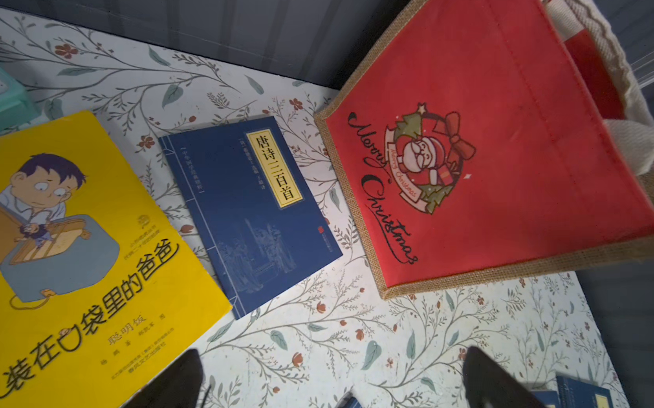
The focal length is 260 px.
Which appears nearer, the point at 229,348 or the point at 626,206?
the point at 626,206

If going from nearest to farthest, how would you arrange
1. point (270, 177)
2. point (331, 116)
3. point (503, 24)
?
point (503, 24)
point (270, 177)
point (331, 116)

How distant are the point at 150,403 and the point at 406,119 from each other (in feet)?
0.904

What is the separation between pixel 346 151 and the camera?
1.139 ft

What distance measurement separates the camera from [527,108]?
0.639 feet

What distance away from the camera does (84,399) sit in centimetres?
18.1

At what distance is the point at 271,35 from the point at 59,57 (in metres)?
0.215

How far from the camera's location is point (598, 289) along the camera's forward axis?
21.39 inches

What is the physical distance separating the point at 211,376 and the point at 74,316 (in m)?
0.111

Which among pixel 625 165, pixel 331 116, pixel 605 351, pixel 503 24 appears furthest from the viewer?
pixel 605 351

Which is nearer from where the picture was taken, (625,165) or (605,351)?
(625,165)

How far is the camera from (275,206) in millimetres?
297

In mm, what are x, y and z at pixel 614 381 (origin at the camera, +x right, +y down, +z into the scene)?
(551, 320, 491)

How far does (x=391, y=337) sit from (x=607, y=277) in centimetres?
54.2

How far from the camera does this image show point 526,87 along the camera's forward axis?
0.634ft

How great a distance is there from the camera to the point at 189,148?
275 mm

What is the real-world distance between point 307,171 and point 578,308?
606mm

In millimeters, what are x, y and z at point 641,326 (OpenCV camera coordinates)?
(599, 218, 489)

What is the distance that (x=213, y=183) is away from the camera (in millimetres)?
274

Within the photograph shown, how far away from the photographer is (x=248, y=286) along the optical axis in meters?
0.256

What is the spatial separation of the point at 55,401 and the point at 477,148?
0.357m

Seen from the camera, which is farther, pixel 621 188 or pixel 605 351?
pixel 605 351

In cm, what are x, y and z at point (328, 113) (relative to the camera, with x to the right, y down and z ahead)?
(0.3, -11.3, 36.0)
